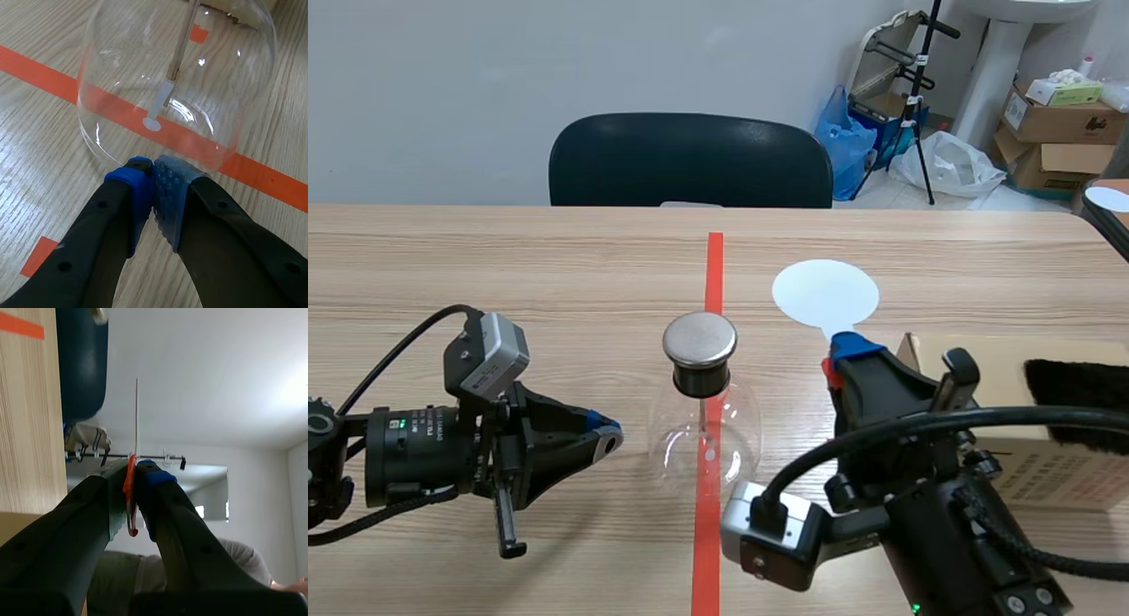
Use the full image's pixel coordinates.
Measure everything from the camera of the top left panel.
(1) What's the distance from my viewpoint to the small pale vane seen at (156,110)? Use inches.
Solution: The camera is 8.4 in from the small pale vane seen at (156,110).
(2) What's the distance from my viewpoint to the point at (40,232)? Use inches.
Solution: The camera is 6.1 in from the point at (40,232).
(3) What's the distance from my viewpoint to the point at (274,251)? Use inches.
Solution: The camera is 2.8 in from the point at (274,251).
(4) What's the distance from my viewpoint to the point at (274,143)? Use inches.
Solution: The camera is 8.6 in from the point at (274,143).
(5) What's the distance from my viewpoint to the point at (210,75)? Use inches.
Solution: The camera is 9.6 in from the point at (210,75).
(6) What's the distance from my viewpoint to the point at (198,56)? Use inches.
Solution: The camera is 10.0 in from the point at (198,56).
